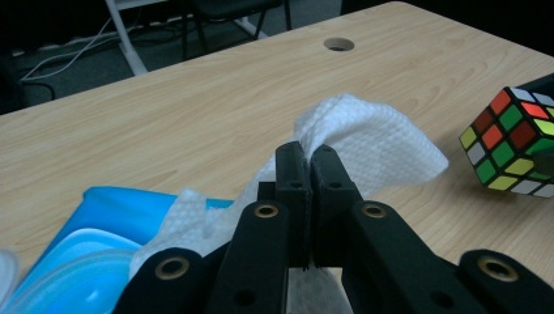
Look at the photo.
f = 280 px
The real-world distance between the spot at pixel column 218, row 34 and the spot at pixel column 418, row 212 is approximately 178.9 centimetres.
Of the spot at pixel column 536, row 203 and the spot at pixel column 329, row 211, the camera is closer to the spot at pixel column 329, row 211.
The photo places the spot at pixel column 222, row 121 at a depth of 32.7 centimetres.
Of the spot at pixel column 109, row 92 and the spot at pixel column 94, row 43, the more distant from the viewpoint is the spot at pixel column 94, row 43.
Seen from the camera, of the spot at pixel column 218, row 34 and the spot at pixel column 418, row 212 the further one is the spot at pixel column 218, row 34.
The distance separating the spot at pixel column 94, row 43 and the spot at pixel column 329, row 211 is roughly 202.2 centimetres.
